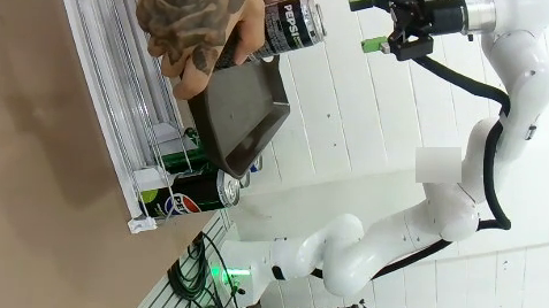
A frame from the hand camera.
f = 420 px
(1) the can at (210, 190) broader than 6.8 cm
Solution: No.
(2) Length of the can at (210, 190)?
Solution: 13.5 cm.
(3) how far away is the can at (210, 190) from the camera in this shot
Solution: 52.7 cm.
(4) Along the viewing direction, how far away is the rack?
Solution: 60.6 cm.
